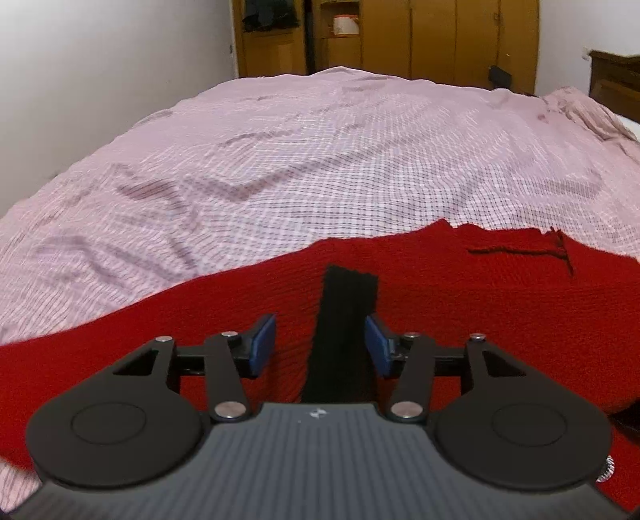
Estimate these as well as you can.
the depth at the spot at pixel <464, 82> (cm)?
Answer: Its depth is about 209.1 cm.
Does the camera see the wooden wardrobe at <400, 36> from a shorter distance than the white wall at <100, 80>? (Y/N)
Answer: N
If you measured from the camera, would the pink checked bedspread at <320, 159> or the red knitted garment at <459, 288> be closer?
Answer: The closer one is the red knitted garment.
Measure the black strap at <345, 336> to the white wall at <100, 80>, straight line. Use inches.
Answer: Straight line: 84.0 in.
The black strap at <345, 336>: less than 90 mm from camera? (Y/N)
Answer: N
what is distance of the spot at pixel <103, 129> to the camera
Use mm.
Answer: About 1448 mm.
